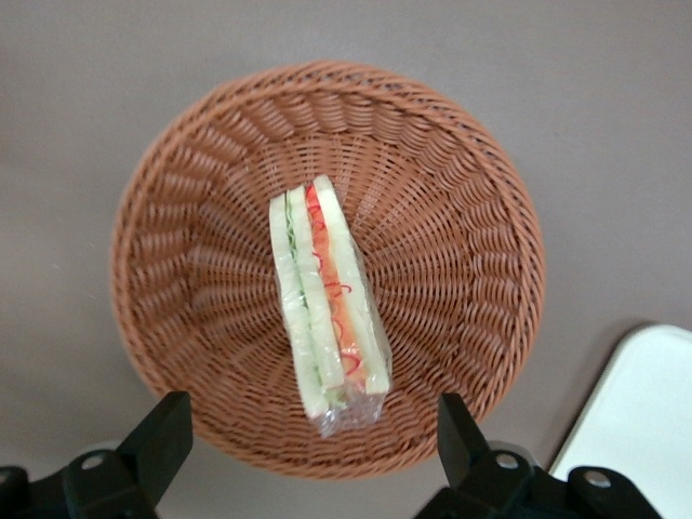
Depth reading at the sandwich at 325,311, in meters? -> Maybe 0.235 metres.
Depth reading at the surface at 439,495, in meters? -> Maybe 0.085 metres.
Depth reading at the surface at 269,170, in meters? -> Maybe 0.304 metres.
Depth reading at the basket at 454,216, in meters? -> Maybe 0.312 metres.
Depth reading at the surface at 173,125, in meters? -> Maybe 0.255 metres.
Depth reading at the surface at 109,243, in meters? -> Maybe 0.330 metres.
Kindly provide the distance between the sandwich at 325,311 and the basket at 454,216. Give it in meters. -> Straight line: 0.135 metres.
